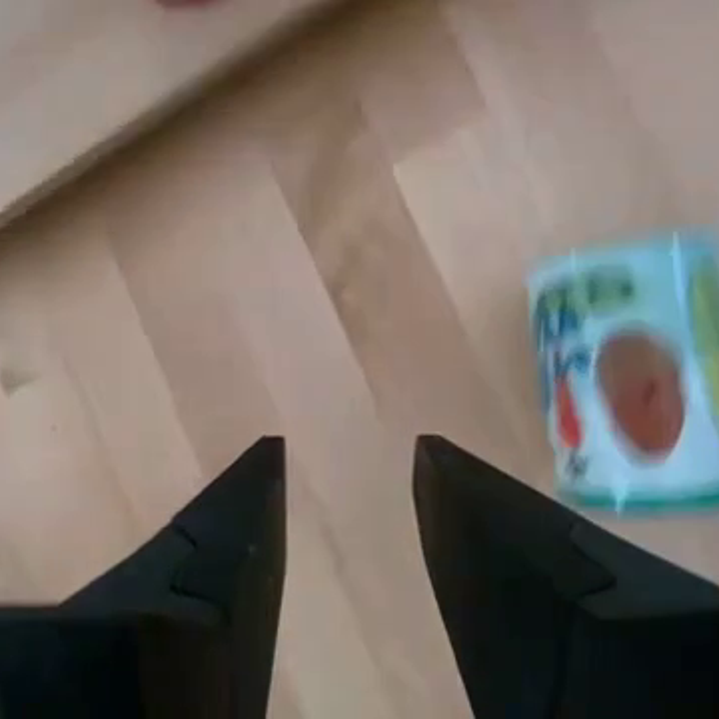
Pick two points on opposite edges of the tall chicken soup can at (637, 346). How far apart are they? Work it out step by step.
Physical span ~ 8.2 cm
Edge pixels: (619, 245), (666, 507)
Span in pixels = sqrt((666 - 619)**2 + (507 - 245)**2) = 266 px
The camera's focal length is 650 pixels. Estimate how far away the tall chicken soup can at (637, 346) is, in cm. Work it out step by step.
Depth = focal length * physical span / span in pixels = 650 * 8.2 / 266 = 20.0 cm
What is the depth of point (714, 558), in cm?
24.4
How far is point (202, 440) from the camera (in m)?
0.31
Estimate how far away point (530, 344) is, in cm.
26.4
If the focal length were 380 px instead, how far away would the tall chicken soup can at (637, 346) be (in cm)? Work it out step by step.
Depth = focal length * physical span / span in pixels = 380 * 8.2 / 266 = 11.7 cm
